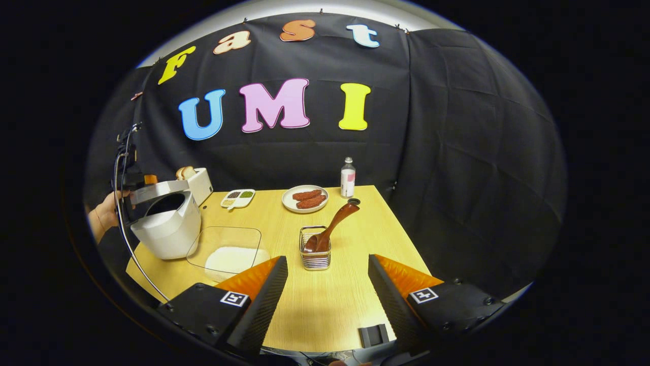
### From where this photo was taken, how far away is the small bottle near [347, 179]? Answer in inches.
About 26.3 inches

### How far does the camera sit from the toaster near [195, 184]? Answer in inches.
About 25.0 inches

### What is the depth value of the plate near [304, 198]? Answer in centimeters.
About 70.0 centimeters

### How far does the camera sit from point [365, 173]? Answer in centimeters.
About 94.6 centimeters

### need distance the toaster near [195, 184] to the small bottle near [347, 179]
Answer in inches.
About 29.3 inches

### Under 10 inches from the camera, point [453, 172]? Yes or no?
No

